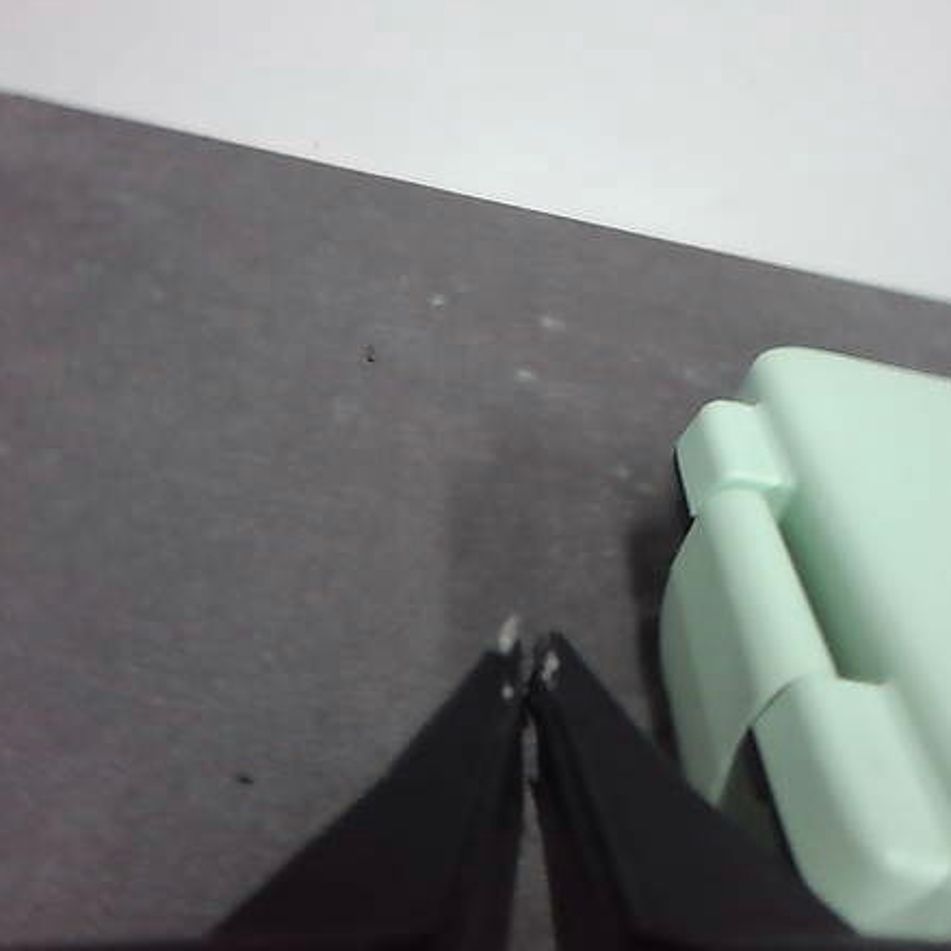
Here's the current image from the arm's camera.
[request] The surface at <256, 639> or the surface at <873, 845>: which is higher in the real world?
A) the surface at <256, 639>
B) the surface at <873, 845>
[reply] B)
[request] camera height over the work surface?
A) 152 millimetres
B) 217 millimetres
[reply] B)
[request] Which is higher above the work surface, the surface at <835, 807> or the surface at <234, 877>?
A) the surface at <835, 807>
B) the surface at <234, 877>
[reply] A)
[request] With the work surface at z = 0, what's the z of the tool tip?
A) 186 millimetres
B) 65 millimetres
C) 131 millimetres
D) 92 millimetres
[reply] C)
